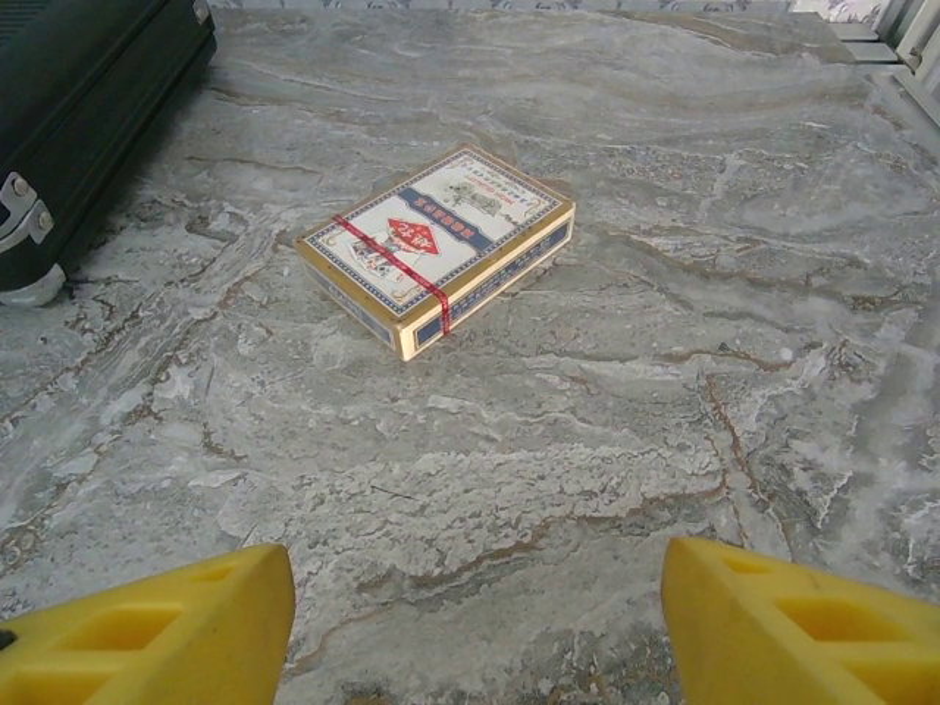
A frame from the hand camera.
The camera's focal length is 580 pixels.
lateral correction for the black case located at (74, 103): Left.
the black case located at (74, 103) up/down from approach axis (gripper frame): Up: 66 millimetres.
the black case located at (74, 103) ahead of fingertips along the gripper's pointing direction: 155 millimetres.
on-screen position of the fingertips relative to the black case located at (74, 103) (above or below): Below.
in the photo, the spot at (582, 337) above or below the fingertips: Above.
